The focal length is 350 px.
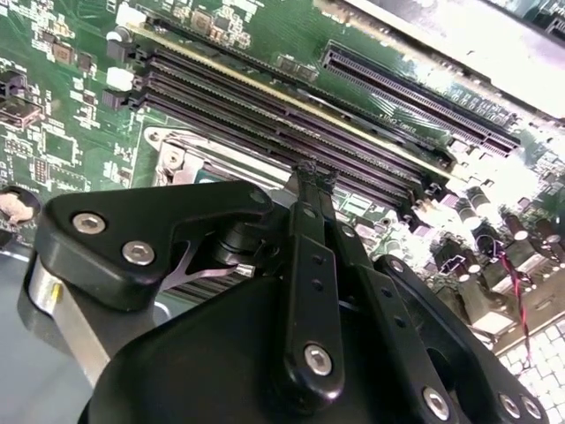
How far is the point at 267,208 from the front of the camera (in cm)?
11.0

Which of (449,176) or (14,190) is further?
(14,190)

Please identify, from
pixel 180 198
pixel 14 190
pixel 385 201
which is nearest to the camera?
pixel 180 198

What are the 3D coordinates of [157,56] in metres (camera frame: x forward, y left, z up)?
(0.141, 0.050, 0.062)

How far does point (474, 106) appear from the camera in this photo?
14.6 cm

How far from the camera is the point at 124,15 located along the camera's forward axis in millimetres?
120

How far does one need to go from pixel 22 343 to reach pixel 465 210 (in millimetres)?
246

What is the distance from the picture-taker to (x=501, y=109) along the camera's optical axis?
0.145 meters

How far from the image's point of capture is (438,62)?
7.4 cm

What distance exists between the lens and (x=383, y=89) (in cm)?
13.6

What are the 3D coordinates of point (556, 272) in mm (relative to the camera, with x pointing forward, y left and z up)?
(175, -139, -31)

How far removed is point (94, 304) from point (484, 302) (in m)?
0.190

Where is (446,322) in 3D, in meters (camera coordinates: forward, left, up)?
(0.098, -0.046, -0.032)

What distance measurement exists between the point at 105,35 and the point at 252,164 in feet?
0.269

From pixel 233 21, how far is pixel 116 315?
0.381ft

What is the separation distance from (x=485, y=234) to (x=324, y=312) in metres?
0.139

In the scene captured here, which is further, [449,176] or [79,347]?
[449,176]

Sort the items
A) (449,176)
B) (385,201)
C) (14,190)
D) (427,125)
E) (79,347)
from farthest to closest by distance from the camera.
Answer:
(14,190), (385,201), (427,125), (449,176), (79,347)

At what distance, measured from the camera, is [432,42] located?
0.072 metres

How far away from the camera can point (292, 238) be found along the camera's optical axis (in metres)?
0.097

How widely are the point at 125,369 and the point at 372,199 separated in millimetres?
141

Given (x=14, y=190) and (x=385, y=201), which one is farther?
(x=14, y=190)

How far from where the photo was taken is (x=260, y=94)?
14.9 centimetres
